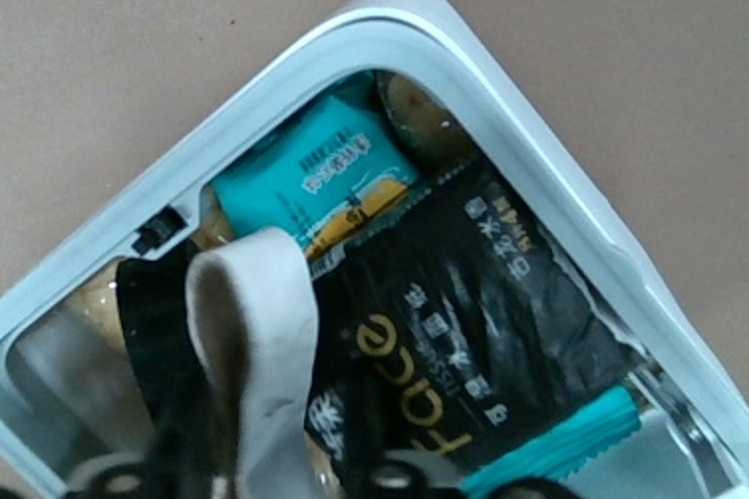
**What's the fingertip-to-target distance if the target is the black shiny snack packet at (481,342)?
[a] 47 millimeters [b] 85 millimeters**
a

**What's the fingertip-to-target distance if the target is the bin at (382,18)?
[a] 87 millimeters [b] 152 millimeters [c] 49 millimeters [d] 28 millimeters**
a

**What's the fingertip-to-target distance if the target is the white looped scrap at (265,382)? Roughly is fine.**
20 millimeters

